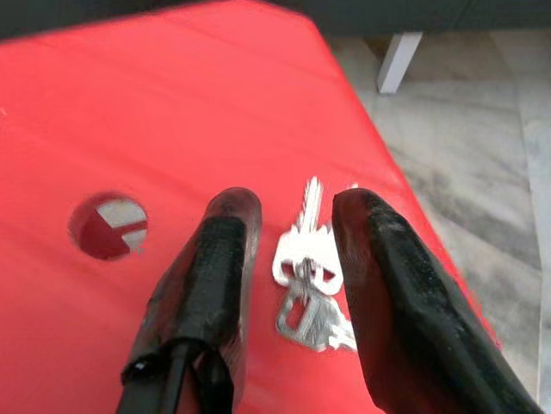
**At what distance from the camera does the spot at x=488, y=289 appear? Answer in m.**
~0.587 meters

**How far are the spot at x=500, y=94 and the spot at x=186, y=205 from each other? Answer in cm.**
~91.1 centimeters

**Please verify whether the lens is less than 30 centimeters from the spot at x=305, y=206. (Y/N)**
Y

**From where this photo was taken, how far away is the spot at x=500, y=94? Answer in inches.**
~32.0 inches

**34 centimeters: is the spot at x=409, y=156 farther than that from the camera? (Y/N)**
Y

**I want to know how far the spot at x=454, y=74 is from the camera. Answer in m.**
~0.842 meters

